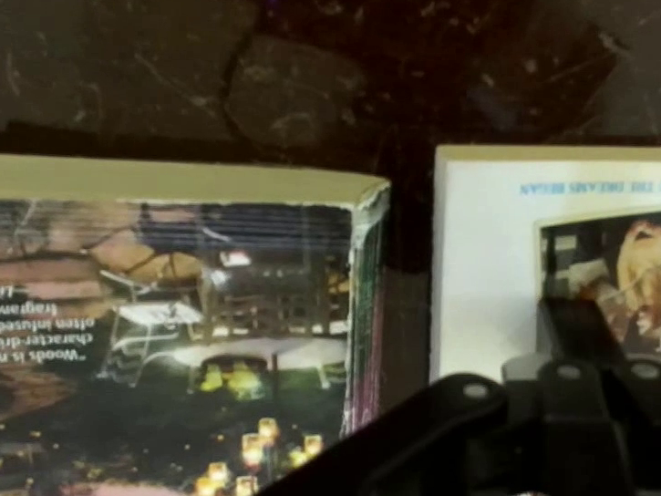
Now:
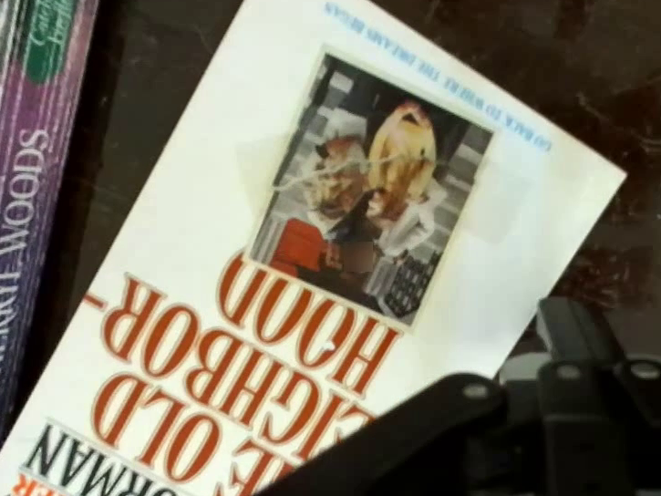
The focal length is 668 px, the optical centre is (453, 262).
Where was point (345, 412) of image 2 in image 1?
hidden
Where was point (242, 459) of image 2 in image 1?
out of view
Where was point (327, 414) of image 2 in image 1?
hidden
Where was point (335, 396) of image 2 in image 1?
hidden
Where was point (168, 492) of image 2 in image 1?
out of view
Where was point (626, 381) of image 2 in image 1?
on the gripper
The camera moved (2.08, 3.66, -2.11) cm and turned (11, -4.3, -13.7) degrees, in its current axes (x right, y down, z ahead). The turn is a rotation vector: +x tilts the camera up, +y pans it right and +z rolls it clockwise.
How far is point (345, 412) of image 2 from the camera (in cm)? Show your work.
In image 1: hidden, so can't triangulate
Depth by eye ≈ 18.9 cm
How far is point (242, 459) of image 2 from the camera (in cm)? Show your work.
In image 1: out of view, so can't triangulate
Depth by eye ≈ 18.9 cm
